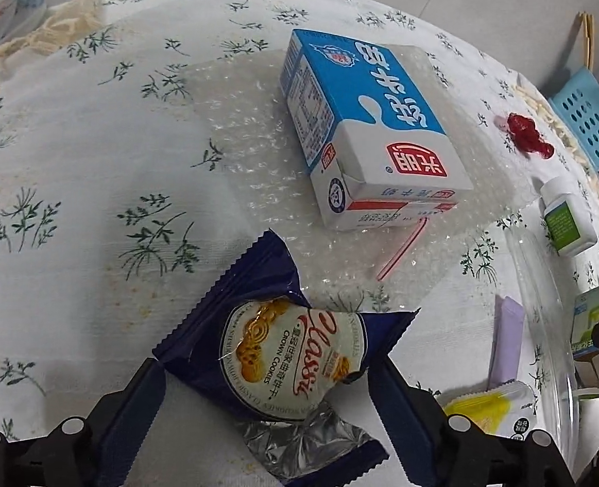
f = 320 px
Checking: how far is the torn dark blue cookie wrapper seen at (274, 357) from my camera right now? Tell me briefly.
Roughly 98 millimeters from the viewpoint.
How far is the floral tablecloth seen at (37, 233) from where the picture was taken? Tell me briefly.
Roughly 114 millimeters from the viewpoint.
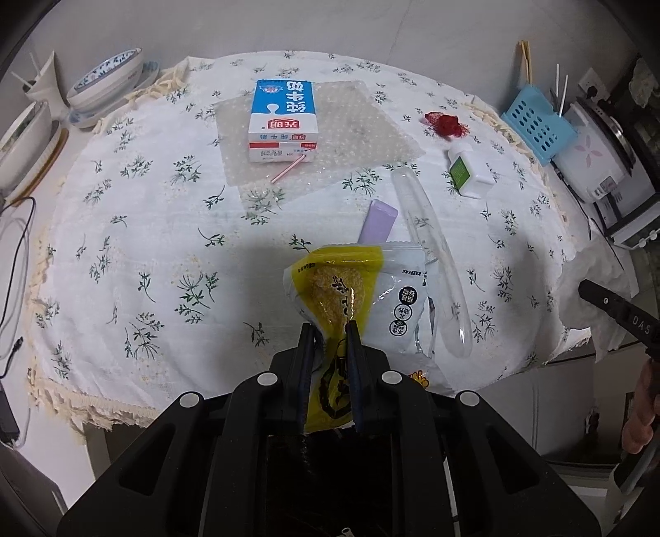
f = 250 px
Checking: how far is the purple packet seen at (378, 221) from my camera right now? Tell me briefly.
Roughly 230 millimeters from the viewpoint.
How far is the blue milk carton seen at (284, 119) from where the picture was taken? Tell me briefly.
Roughly 205 millimeters from the viewpoint.
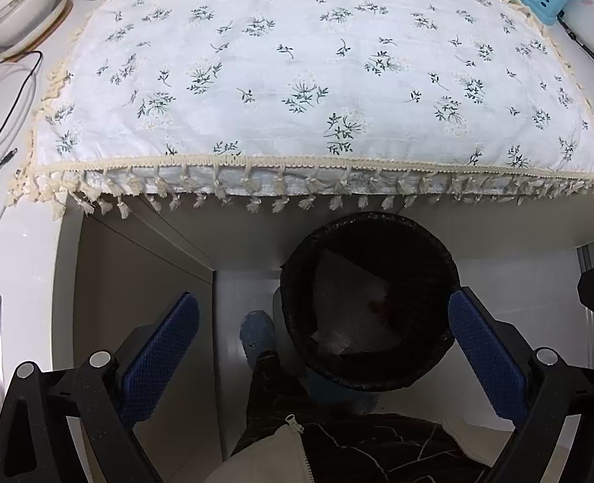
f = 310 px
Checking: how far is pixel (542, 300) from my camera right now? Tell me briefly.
Roughly 1052 millimeters from the viewpoint.
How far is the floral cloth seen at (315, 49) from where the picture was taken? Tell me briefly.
Roughly 307 millimeters from the viewpoint.
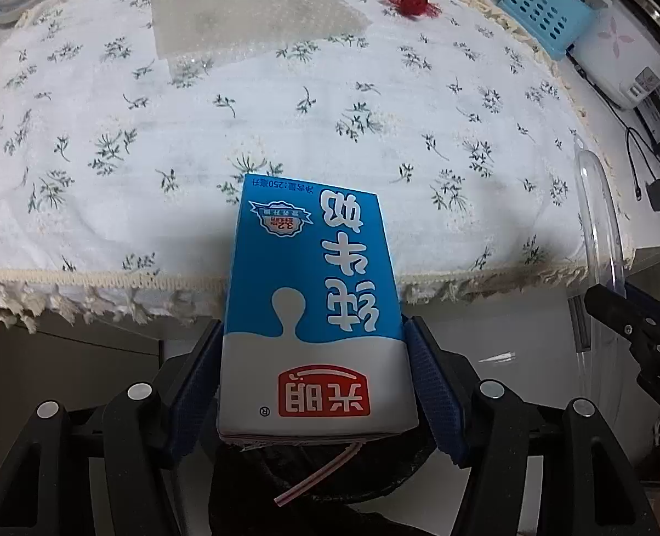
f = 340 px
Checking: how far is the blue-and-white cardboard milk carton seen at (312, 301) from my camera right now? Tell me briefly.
Roughly 116 millimeters from the viewpoint.
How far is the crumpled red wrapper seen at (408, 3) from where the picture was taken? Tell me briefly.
Roughly 321 millimeters from the viewpoint.
